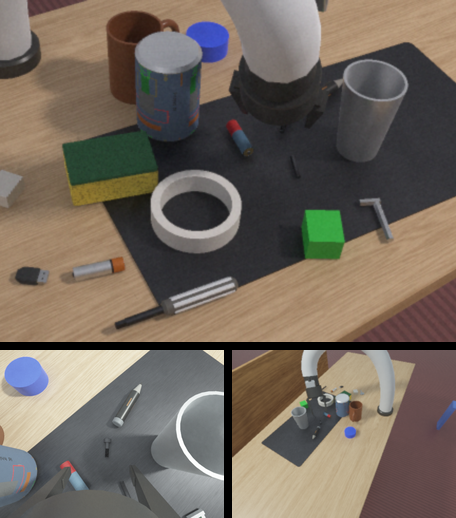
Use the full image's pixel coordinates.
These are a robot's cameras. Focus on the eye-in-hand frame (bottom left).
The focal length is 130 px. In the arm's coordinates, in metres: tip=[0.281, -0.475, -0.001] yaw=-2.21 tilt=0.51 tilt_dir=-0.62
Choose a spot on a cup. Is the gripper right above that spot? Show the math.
Cup: at (194, 437)
Going straight down, the gripper lands at: (102, 469)
Error right in the image ≈ 0.121 m
Error up in the image ≈ 0.036 m
Image right, in the arm's axes = (cos(yaw), sin(yaw)) = (cos(-2.21), sin(-2.21)) = (-0.597, -0.803)
Image up, in the arm's axes = (-sin(yaw), cos(yaw)) = (0.803, -0.597)
Move = error right * image right + error up * image up = 0.121 * (-0.597, -0.803) + 0.036 * (0.803, -0.597) = (-0.043, -0.119) m
New position = tip + move = (0.281, -0.475) + (-0.043, -0.119) = (0.238, -0.594) m
Length of the move = sqrt((-0.043)^2 + (-0.119)^2) = 0.127 m
Lined up (within 0.02 m)? 0.127 >= 0.02, so no
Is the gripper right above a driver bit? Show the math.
Driver bit: at (124, 489)
Going straight down, the gripper lands at: (102, 469)
Error right in the image ≈ 0.030 m
Error up in the image ≈ -0.027 m
Image right, in the arm's axes = (cos(yaw), sin(yaw)) = (cos(-2.21), sin(-2.21)) = (-0.597, -0.803)
Image up, in the arm's axes = (-sin(yaw), cos(yaw)) = (0.803, -0.597)
Move = error right * image right + error up * image up = 0.030 * (-0.597, -0.803) + (-0.027) * (0.803, -0.597) = (-0.040, -0.008) m
New position = tip + move = (0.281, -0.475) + (-0.040, -0.008) = (0.241, -0.483) m
Length of the move = sqrt((-0.040)^2 + (-0.008)^2) = 0.041 m
Lined up (within 0.02 m)? 0.041 >= 0.02, so no
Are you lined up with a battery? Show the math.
Battery: at (75, 477)
Going straight down, the gripper lands at: (102, 469)
Error right in the image ≈ -0.036 m
Error up in the image ≈ -0.010 m
Image right, in the arm's axes = (cos(yaw), sin(yaw)) = (cos(-2.21), sin(-2.21)) = (-0.597, -0.803)
Image up, in the arm's axes = (-sin(yaw), cos(yaw)) = (0.803, -0.597)
Move = error right * image right + error up * image up = -0.036 * (-0.597, -0.803) + (-0.010) * (0.803, -0.597) = (0.013, 0.035) m
New position = tip + move = (0.281, -0.475) + (0.013, 0.035) = (0.294, -0.440) m
Length of the move = sqrt(0.013^2 + 0.035^2) = 0.037 m
Lined up (within 0.02 m)? 0.037 >= 0.02, so no
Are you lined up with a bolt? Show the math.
Bolt: at (107, 446)
Going straight down, the gripper lands at: (102, 469)
Error right in the image ≈ 0.008 m
Error up in the image ≈ 0.033 m
Image right, in the arm's axes = (cos(yaw), sin(yaw)) = (cos(-2.21), sin(-2.21)) = (-0.597, -0.803)
Image up, in the arm's axes = (-sin(yaw), cos(yaw)) = (0.803, -0.597)
Move = error right * image right + error up * image up = 0.008 * (-0.597, -0.803) + 0.033 * (0.803, -0.597) = (0.022, -0.026) m
New position = tip + move = (0.281, -0.475) + (0.022, -0.026) = (0.303, -0.501) m
Length of the move = sqrt(0.022^2 + (-0.026)^2) = 0.034 m
Lined up (within 0.02 m)? 0.034 >= 0.02, so no
